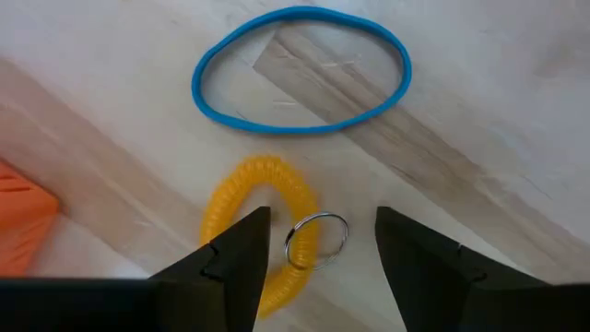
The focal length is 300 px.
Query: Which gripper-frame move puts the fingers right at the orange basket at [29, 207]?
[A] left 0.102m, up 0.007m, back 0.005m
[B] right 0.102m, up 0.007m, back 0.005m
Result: A
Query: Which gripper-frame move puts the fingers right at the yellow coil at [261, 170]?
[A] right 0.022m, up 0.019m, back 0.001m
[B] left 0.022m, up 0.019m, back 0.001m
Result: B
